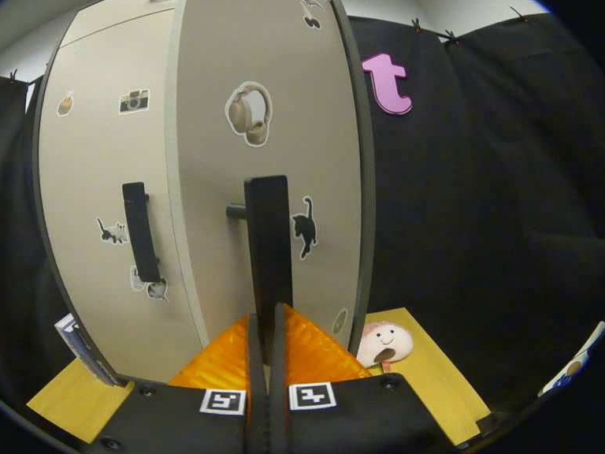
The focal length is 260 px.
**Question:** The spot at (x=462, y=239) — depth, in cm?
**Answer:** about 95.6cm

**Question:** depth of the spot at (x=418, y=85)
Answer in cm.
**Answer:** about 80.2cm

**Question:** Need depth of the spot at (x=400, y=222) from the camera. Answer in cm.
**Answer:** about 93.2cm

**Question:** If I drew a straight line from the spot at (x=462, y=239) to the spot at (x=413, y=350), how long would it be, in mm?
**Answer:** about 568mm

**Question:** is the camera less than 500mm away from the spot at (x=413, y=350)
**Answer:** no

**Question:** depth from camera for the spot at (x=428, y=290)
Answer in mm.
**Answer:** about 1010mm

